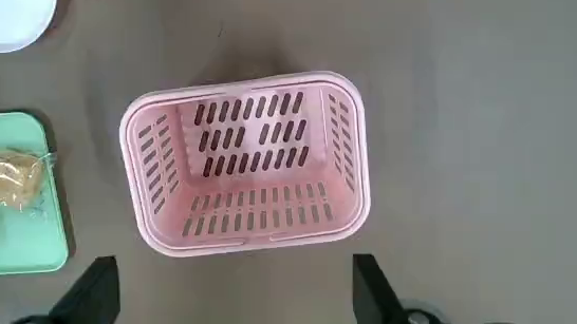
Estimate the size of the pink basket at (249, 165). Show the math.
Physical span ≈ 27.4 cm
Opposite edges: (128, 179), (366, 151)
Span in the image = √((366 - 128)² + (179 - 151)²) = 240 px
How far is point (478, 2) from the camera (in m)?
0.561
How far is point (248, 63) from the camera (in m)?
0.590
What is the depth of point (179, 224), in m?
0.538
